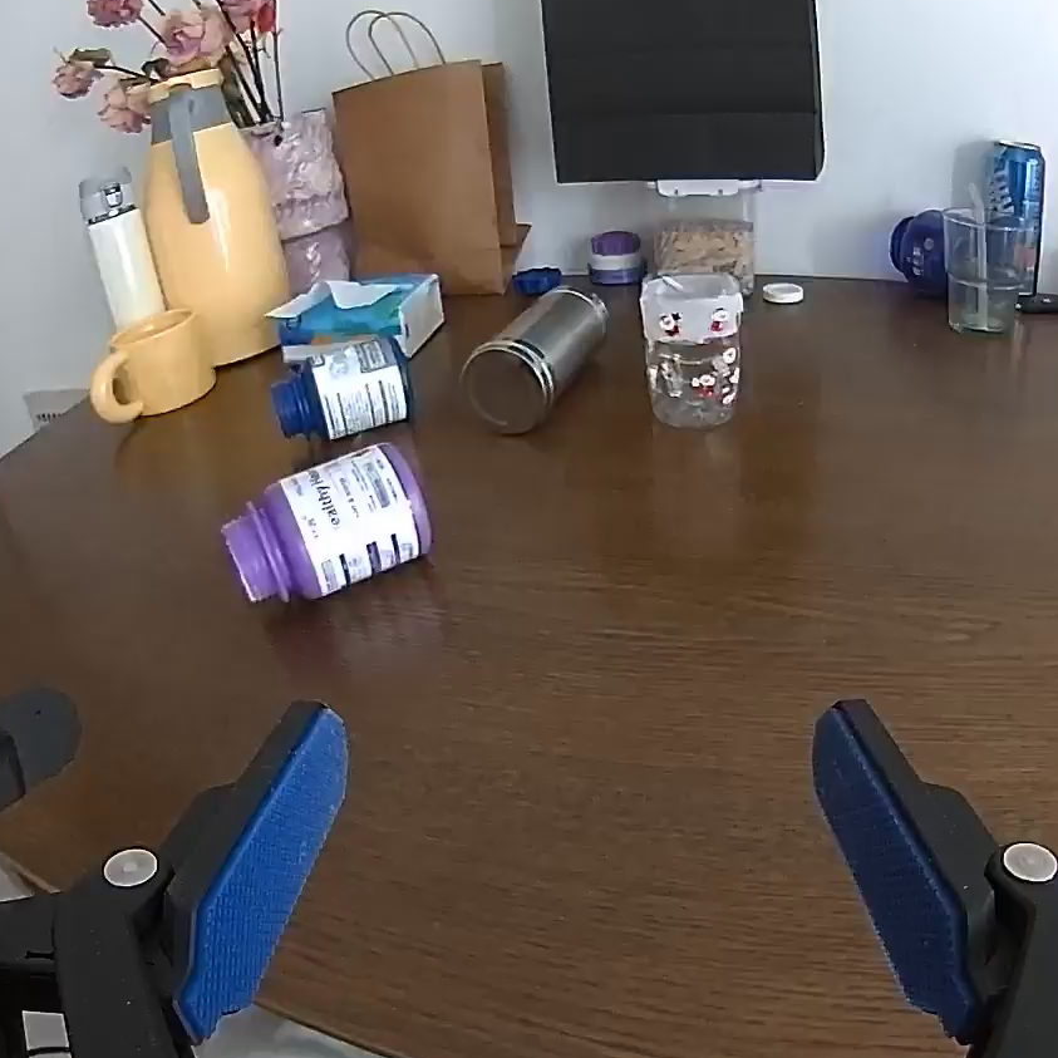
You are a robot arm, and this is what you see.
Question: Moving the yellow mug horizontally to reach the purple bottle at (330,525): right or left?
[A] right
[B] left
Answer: A

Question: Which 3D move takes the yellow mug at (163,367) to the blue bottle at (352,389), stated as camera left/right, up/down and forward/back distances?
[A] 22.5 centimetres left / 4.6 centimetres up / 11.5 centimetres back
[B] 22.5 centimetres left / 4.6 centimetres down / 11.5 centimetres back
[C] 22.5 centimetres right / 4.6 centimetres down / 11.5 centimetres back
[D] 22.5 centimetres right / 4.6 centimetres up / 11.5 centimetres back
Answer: C

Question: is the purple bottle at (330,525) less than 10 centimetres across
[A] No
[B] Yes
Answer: B

